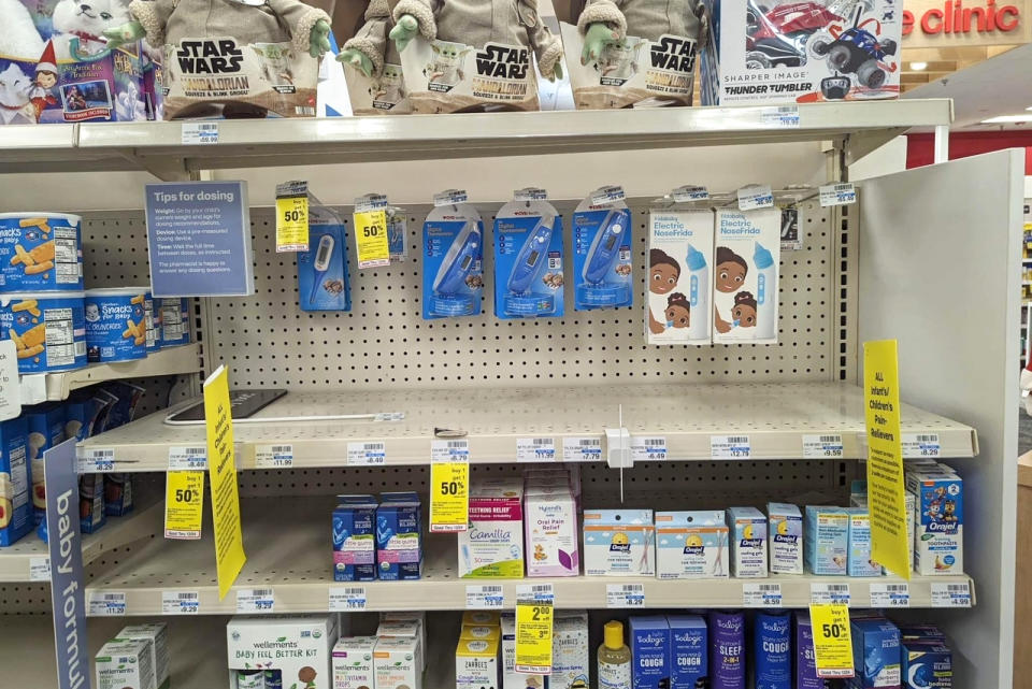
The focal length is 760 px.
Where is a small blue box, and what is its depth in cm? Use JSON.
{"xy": [399, 537], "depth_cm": 106.6}
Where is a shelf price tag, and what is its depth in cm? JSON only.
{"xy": [449, 486], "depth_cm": 100.6}
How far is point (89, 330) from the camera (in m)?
1.090
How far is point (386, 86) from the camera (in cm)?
106.1
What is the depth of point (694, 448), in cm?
100.5
